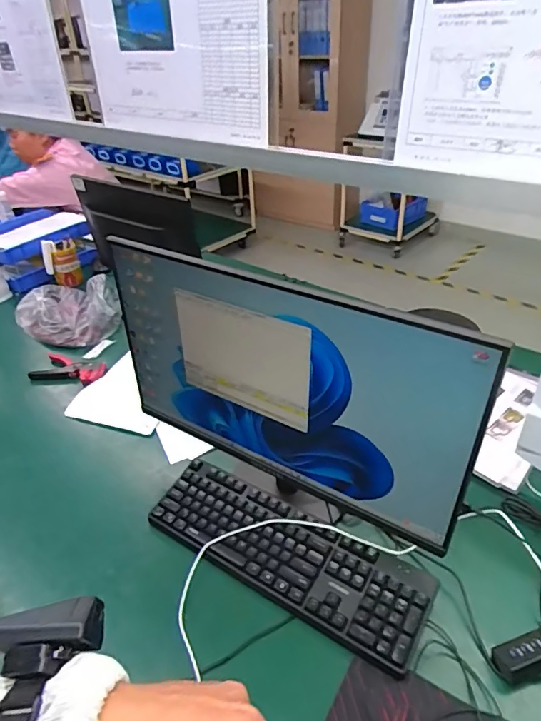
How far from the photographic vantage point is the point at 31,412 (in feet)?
3.64

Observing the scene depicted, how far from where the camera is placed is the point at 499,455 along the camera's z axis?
2.845ft

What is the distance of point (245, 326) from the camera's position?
621 millimetres

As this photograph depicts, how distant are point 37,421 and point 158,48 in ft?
2.67

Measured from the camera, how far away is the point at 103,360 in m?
1.24

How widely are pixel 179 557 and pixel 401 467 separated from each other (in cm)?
38.1

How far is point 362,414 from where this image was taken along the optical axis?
1.904 feet

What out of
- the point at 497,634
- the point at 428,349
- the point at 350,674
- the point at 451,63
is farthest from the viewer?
the point at 497,634

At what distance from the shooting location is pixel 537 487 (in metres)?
0.86

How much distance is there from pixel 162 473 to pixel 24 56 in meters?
0.74

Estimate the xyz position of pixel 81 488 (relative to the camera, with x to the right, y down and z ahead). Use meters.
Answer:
(-0.361, 0.244, 0.908)

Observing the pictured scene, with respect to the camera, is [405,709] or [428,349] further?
[405,709]

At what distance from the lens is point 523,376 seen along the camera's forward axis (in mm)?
1062

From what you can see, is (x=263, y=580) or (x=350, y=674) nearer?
(x=350, y=674)

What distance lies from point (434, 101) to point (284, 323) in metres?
0.27

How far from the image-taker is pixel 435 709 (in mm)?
566

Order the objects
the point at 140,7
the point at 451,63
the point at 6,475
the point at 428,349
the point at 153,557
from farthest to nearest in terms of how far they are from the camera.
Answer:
the point at 6,475 → the point at 153,557 → the point at 140,7 → the point at 428,349 → the point at 451,63

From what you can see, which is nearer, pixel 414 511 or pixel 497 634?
pixel 414 511

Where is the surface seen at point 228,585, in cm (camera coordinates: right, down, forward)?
(-6.2, 33.3, 70.4)

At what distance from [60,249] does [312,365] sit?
1295 millimetres

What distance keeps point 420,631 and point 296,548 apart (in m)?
0.19

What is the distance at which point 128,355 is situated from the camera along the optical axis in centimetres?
118.2

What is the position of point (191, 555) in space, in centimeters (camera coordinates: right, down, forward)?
(-12.2, 30.0, 73.4)
